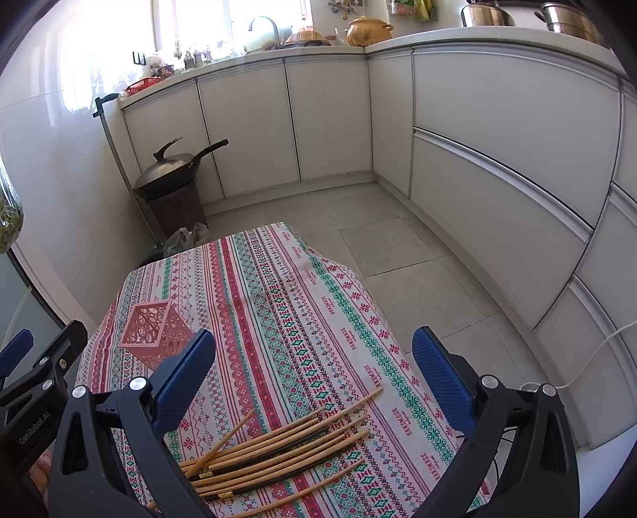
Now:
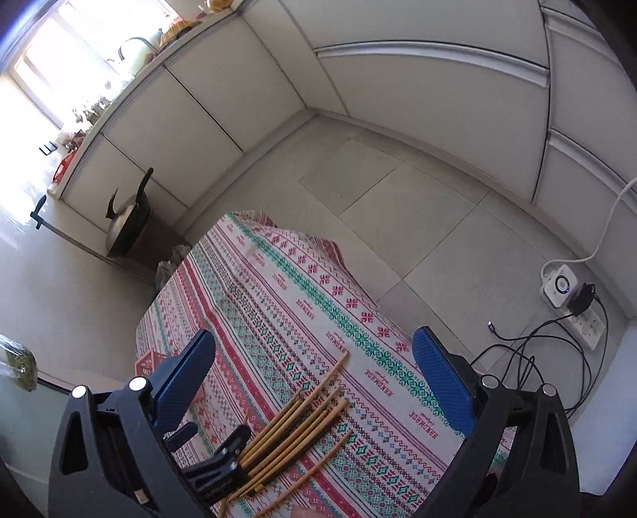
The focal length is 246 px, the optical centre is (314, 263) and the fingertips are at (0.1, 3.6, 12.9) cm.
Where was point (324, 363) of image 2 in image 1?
[355, 391]
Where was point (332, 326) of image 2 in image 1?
[372, 361]
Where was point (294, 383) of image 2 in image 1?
[316, 400]
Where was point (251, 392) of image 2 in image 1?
[260, 394]
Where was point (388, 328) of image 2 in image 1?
[418, 379]
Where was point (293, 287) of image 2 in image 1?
[341, 315]
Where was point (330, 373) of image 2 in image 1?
[358, 403]
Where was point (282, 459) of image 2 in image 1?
[271, 473]
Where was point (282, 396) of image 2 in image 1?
[297, 409]
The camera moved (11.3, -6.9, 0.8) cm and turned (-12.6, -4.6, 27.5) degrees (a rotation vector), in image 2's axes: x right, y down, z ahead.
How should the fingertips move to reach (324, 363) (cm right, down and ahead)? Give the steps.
Match in image 1: (355, 391)
Lens distortion: too large to triangulate
Depth by eye ≈ 28.1 cm
Right of the camera ≈ 1.3 cm
Down from the camera ≈ 12.1 cm
From the fingertips = (right, down, depth) − fingertips = (1.3, 12.1, 28.1) − (0.1, 3.6, 12.9) = (1.2, 8.5, 15.2) cm
Would closing now pinch that exact spot? no
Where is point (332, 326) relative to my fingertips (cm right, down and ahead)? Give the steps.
Match in image 1: (372, 361)
Lens distortion: too large to triangulate
Depth by eye ≈ 29.7 cm
Right of the camera ≈ 2.2 cm
Down from the camera ≈ 7.8 cm
From the fingertips = (right, down, depth) − fingertips = (2.2, 7.8, 29.7) − (0.1, 3.6, 12.9) = (2.1, 4.2, 16.8) cm
Would closing now pinch that exact spot? no
